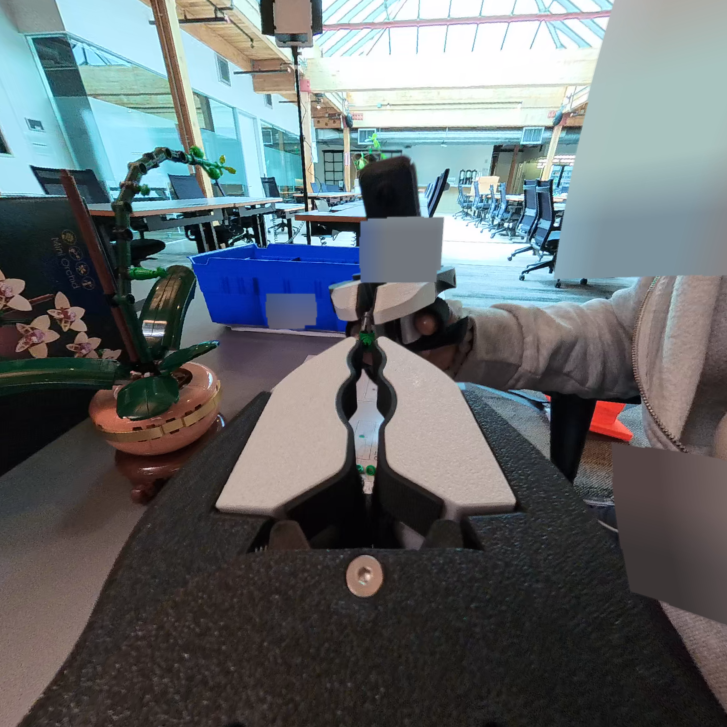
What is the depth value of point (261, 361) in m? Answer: 0.407
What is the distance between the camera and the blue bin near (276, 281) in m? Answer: 0.439
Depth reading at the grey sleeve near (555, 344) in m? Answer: 0.303
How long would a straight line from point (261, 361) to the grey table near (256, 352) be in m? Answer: 0.031
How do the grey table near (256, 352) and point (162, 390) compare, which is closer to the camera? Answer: point (162, 390)
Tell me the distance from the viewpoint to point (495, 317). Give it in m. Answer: 0.297
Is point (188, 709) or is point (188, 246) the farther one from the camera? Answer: point (188, 246)
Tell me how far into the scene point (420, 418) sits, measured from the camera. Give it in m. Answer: 0.085
